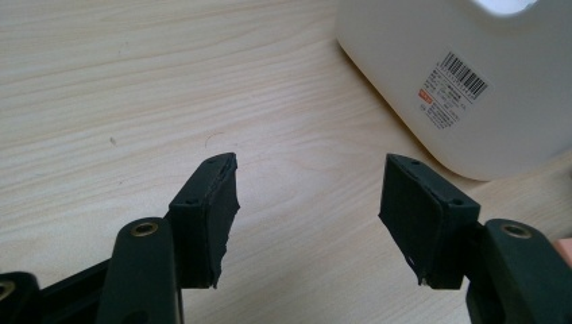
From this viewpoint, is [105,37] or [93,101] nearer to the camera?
[93,101]

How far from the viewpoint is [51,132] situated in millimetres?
166

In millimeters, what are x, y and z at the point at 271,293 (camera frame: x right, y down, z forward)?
(-6, 60, 134)

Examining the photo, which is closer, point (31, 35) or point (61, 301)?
point (61, 301)

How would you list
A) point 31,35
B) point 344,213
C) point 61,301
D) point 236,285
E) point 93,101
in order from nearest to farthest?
1. point 61,301
2. point 236,285
3. point 344,213
4. point 93,101
5. point 31,35

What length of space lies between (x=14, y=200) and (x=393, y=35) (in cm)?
21.7

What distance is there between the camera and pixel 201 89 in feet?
0.64

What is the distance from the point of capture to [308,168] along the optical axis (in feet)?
0.56

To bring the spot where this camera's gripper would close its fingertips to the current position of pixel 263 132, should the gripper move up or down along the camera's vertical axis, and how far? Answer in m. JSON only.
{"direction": "up", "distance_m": 0.026}

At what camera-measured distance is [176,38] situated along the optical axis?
0.723 feet

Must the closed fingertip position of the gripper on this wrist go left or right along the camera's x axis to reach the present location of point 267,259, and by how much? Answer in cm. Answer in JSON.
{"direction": "left", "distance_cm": 1.8}

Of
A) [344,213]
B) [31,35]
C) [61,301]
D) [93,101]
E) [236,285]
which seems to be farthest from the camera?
[31,35]

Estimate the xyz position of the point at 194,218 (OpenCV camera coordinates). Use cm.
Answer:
(-2.2, 1.3, 7.0)

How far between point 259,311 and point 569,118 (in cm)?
15.4

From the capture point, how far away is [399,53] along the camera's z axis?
0.546 ft

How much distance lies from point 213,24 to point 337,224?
18.4 centimetres

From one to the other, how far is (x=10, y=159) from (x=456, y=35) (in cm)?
23.2

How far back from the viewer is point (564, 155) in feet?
0.65

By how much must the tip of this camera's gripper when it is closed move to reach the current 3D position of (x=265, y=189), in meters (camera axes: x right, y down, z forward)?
(-0.021, 0.008, 0.048)

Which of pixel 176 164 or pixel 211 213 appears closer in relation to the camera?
pixel 211 213

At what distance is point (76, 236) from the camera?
0.14 m

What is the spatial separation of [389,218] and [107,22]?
245mm

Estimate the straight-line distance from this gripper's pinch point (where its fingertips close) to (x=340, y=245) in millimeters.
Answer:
53

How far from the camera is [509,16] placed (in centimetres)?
11.1

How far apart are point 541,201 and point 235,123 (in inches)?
7.64

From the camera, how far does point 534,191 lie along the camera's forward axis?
18.1cm

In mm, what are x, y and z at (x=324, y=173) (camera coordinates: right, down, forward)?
(22, 7, 171)
